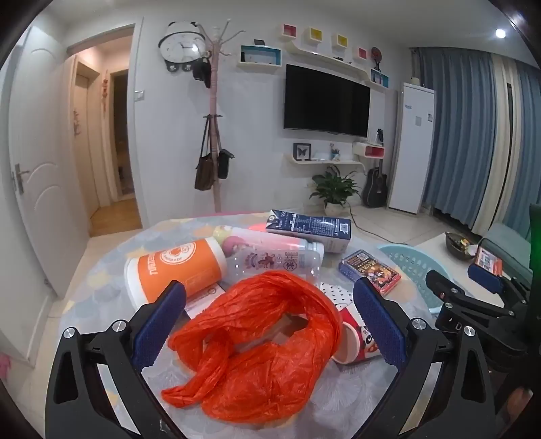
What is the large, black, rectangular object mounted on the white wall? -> It is a flat-screen television.
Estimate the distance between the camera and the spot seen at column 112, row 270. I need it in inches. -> Approx. 11.1 in.
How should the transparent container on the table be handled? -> Grip it gently around its body.
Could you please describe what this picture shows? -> The picture shows a robotic gripper over a cluttered table of assorted items in a bright living space with white walls and blue curtains.
